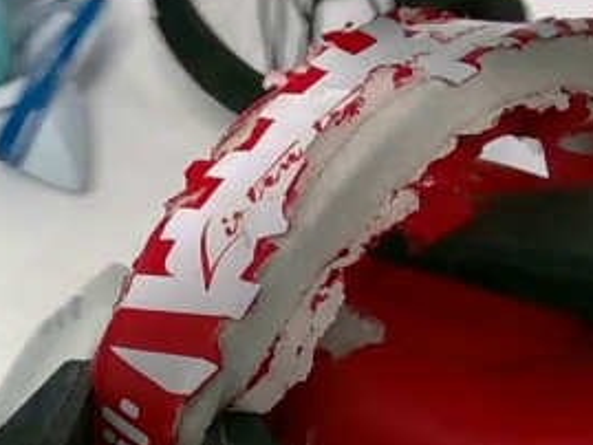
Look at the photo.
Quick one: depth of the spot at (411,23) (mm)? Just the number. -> 132
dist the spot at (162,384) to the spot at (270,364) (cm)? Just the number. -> 1.4
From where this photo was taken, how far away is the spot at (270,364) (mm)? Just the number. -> 113
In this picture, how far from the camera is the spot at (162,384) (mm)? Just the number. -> 111
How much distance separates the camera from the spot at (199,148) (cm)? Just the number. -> 42.8
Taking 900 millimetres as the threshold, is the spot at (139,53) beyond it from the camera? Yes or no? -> no
